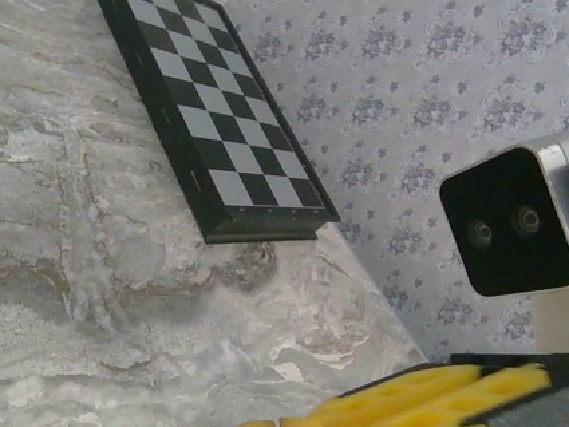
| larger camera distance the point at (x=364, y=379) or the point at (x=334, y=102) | The point at (x=334, y=102) |
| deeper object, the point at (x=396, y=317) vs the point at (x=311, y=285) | The point at (x=396, y=317) |
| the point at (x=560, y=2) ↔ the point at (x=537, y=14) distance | 2 centimetres |
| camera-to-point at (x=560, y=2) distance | 58 centimetres |
